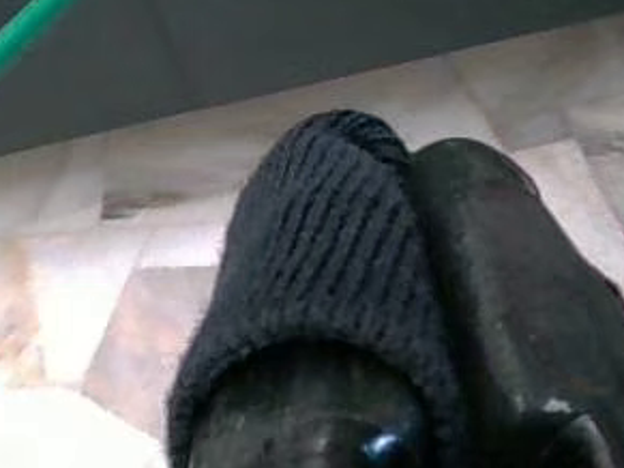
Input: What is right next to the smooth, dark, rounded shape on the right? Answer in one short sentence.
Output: A dark ribbed, knitted item is right next to it.
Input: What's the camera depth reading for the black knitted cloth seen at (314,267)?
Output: approx. 6.7 cm
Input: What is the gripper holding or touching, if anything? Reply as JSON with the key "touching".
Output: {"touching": "black knitted item"}
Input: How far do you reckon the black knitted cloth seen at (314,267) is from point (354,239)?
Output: approx. 0.4 cm
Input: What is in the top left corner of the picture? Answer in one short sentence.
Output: It is a thin green strip or bar.
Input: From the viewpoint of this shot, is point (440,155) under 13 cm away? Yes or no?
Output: yes
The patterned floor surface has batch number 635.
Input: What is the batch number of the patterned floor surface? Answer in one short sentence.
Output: Its batch number is 635.
